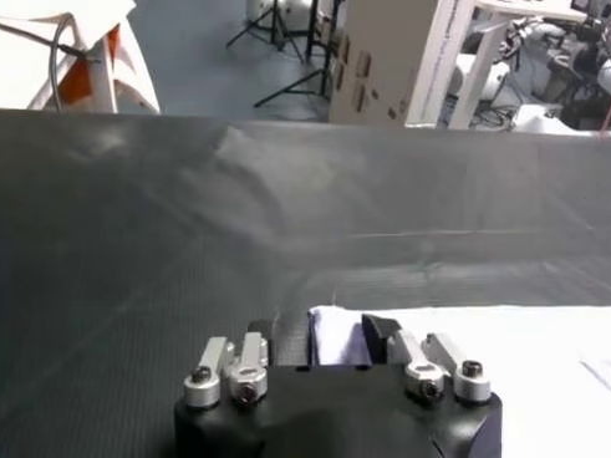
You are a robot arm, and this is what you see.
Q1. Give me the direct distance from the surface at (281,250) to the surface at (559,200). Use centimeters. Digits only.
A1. 27.1

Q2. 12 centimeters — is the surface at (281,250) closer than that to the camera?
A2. No.

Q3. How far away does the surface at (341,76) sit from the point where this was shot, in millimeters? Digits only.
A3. 1733

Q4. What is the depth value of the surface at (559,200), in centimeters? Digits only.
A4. 37.3

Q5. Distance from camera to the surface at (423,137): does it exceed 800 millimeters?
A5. No.

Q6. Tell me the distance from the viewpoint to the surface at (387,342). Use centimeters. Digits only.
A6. 21.3

